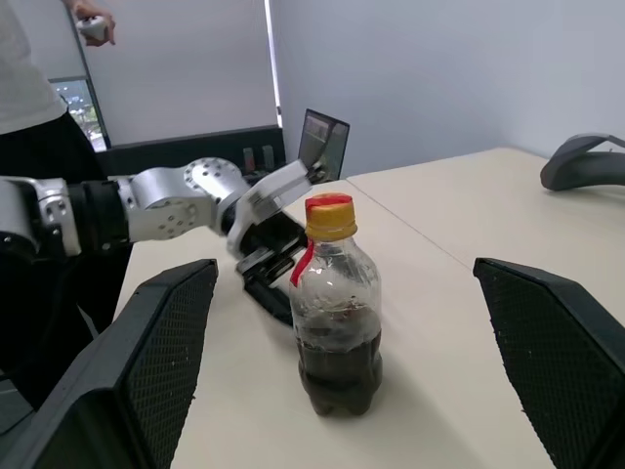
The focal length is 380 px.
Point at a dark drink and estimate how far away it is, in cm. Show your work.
Location: (339, 369)
Endpoints: (334, 192), (337, 408)
Span in the image = sqrt((337 - 334)^2 + (408 - 192)^2) = 216 px
Real span: about 15.0 cm
Depth = focal length * real span / span in the image = 380 * 15.0 / 216 = 26.4 cm
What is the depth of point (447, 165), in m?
0.741
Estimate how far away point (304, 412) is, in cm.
27.3
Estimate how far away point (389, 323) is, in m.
0.348
